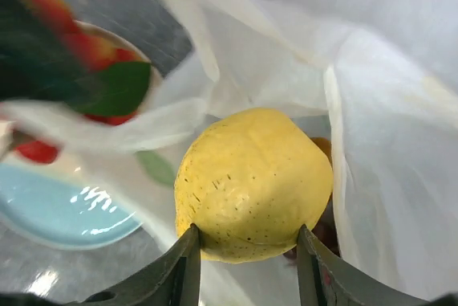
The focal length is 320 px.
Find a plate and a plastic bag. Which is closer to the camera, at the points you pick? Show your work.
Plate: pixel (61, 215), depth ≈ 30.5 cm
Plastic bag: pixel (411, 77), depth ≈ 26.9 cm
Depths: 26.9 < 30.5
Answer: plastic bag
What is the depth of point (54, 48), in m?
0.109
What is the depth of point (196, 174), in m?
0.137
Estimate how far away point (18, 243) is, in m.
0.319
